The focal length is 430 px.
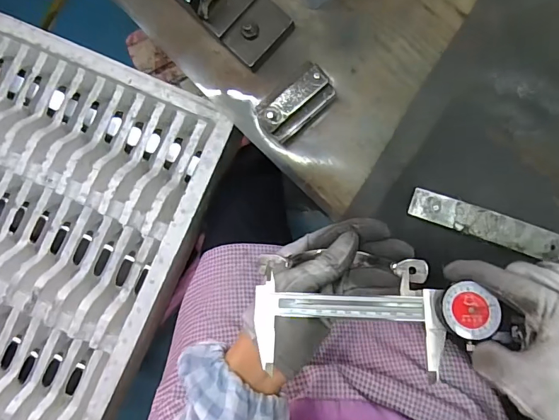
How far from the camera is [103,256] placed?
622 millimetres

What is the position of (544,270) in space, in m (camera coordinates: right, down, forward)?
(0.168, 0.038, 0.276)

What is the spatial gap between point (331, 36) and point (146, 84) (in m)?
0.297

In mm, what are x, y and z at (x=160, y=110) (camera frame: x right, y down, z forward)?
(-177, -149, 626)

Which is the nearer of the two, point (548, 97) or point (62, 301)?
point (548, 97)

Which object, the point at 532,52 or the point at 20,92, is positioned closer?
the point at 532,52

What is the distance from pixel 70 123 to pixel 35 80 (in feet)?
0.311

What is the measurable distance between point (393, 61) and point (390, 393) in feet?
1.148

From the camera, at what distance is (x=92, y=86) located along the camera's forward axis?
635 mm

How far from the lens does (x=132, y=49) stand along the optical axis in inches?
33.58

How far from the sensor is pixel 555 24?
1.296 ft

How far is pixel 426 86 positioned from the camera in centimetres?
40.4

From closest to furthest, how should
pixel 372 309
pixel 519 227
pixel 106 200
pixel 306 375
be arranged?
1. pixel 372 309
2. pixel 519 227
3. pixel 306 375
4. pixel 106 200

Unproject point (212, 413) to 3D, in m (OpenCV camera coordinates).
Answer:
(-0.045, 0.135, 0.295)

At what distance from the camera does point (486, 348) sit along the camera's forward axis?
262 millimetres

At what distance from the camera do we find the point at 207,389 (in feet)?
0.996

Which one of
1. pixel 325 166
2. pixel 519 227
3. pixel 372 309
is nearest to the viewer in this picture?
pixel 372 309

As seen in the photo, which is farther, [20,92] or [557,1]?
[20,92]

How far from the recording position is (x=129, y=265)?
61.6cm

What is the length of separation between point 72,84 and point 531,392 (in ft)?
2.185

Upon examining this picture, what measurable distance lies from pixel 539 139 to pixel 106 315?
55.4 cm

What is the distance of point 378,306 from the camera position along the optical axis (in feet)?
0.980

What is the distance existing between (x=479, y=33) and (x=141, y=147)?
0.457 metres
